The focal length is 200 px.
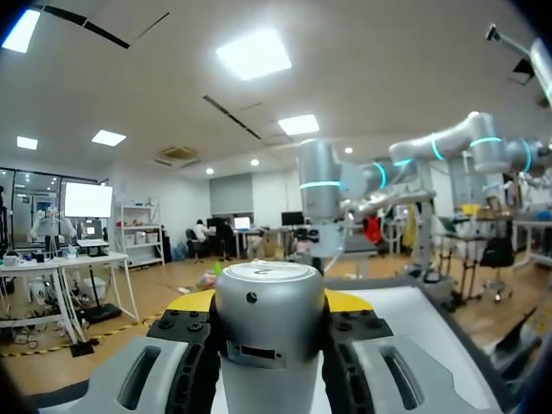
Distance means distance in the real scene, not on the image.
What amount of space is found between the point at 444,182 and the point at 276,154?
441.5 centimetres

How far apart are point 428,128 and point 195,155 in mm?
5097

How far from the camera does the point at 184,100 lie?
2223mm

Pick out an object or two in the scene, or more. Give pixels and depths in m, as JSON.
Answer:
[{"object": "probe", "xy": [271, 341], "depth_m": 0.070}]

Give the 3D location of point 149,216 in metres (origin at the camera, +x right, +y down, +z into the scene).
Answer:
(-3.298, 0.242, 4.526)

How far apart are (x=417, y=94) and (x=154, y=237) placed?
603.7cm

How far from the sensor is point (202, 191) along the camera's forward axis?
19.602 ft

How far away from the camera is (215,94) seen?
7.355 ft

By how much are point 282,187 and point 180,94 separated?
145.86 inches

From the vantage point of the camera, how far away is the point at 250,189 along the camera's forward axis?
5576 mm

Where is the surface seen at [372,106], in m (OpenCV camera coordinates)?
(1.491, -1.549, 2.589)

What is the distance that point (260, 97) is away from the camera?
2431 millimetres

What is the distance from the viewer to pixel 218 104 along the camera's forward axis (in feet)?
8.11

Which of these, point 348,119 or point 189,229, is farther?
point 189,229

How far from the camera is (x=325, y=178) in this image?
45.4 cm

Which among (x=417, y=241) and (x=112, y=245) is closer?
(x=417, y=241)

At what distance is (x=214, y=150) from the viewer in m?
4.12

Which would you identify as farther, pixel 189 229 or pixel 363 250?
pixel 189 229
